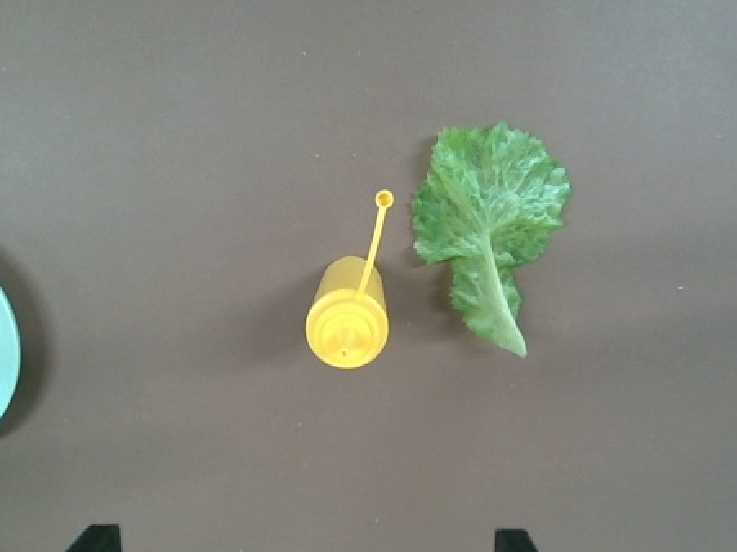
Question: Which way do you tap the green lettuce leaf, left or right in this view, to close the gap between it and the yellow squeeze bottle at (345,327)?
Answer: left

Question: Suppose the planner mirrors the frame horizontally. Which side, left or right, holds the green lettuce leaf?
Answer: left

Question: If you pan a magnifier upward starting at the photo's bottom edge, which of the green lettuce leaf or the yellow squeeze bottle at (345,327) does it pass over first?
Answer: the yellow squeeze bottle

Question: If you crop this photo a little at a time from the bottom edge, which of the green lettuce leaf or the yellow squeeze bottle at (345,327) gets cut off first?
Answer: the yellow squeeze bottle

